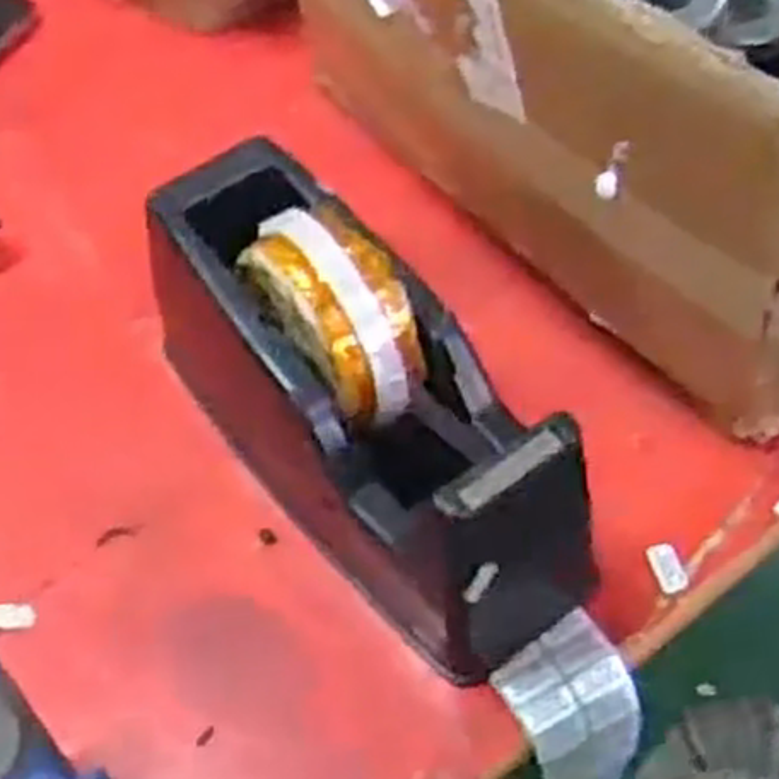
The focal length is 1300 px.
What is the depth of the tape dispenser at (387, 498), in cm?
47.7
